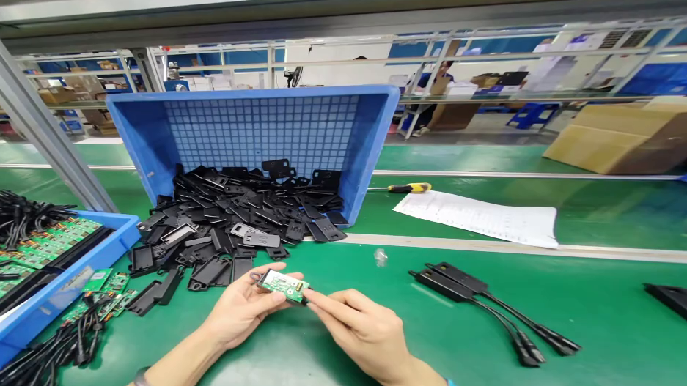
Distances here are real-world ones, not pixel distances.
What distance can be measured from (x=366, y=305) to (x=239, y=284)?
0.152m

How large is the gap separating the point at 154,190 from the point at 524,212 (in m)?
0.917

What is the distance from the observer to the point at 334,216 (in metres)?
0.568

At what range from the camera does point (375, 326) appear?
0.222m

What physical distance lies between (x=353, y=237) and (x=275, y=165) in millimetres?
310

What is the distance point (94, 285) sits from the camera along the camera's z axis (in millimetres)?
241

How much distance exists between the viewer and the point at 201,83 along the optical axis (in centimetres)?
285.1

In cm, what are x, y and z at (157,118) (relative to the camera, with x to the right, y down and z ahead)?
(-39.9, -23.0, 44.1)

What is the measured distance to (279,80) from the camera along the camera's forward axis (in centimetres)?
353.8

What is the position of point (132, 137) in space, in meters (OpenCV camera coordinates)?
(-0.390, -0.151, 0.359)

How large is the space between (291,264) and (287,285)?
0.489 ft

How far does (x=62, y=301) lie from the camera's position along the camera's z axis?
207 mm

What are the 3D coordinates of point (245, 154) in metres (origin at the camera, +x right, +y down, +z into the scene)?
(-0.247, -0.139, 0.581)

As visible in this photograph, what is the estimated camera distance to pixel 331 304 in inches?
9.58

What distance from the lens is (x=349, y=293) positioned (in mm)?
260

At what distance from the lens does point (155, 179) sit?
431mm

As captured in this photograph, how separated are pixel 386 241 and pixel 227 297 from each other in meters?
0.363
